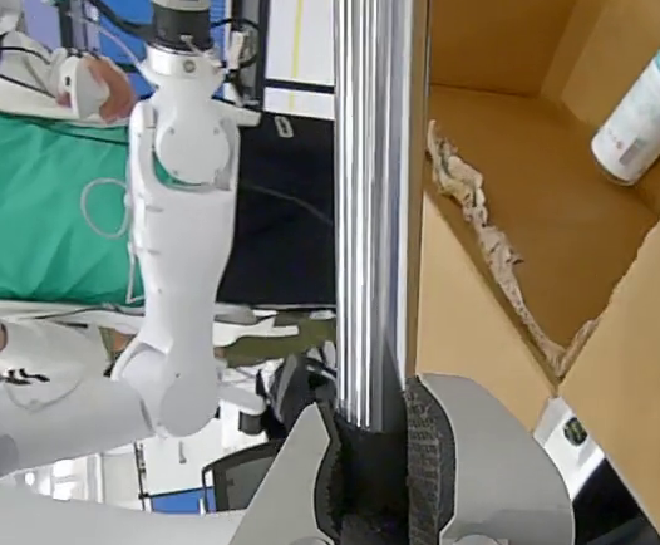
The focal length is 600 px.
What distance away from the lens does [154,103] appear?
2.403 ft

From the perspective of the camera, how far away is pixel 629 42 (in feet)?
1.352

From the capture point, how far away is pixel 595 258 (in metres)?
0.326

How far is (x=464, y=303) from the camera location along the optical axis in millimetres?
326

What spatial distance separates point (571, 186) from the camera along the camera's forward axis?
0.383 meters

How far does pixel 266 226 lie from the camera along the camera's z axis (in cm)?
108.7

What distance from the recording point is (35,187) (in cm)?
97.4

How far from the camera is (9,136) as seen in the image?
3.218ft

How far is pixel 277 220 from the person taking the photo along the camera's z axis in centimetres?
109.2
